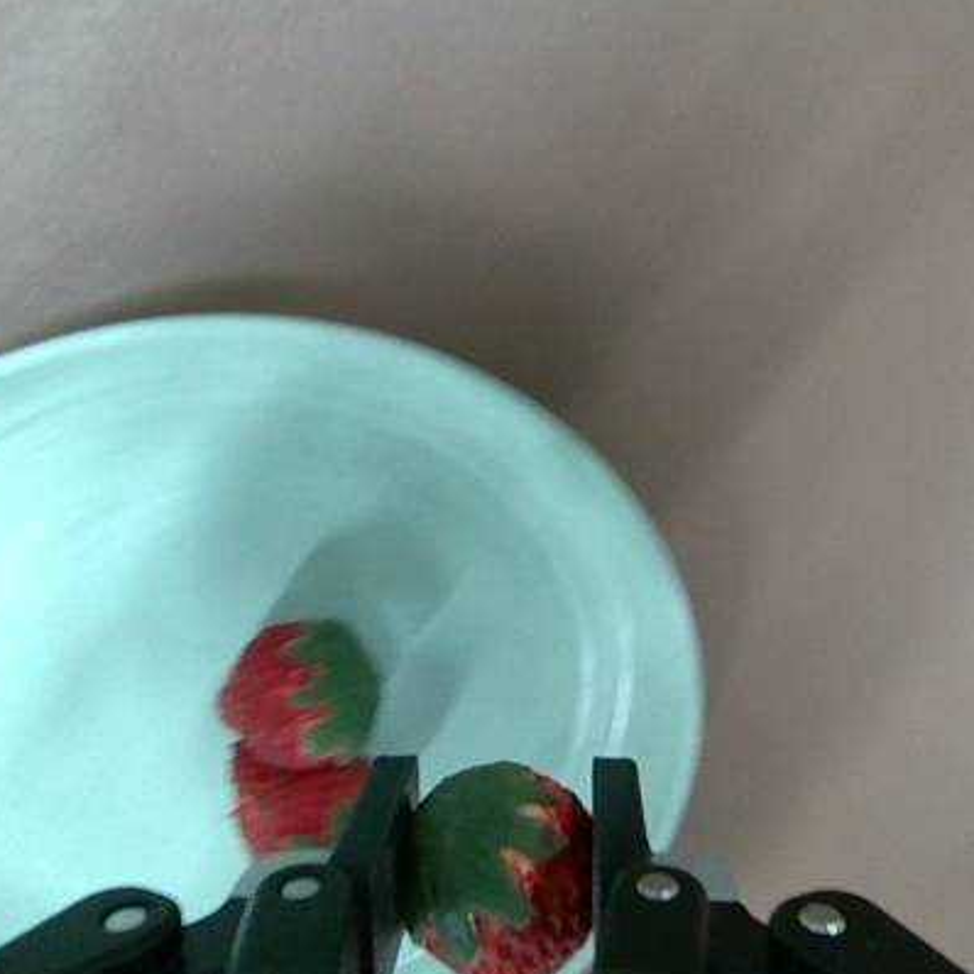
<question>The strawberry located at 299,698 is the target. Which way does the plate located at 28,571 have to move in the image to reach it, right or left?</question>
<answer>right</answer>
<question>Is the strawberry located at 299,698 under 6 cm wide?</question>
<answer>yes</answer>
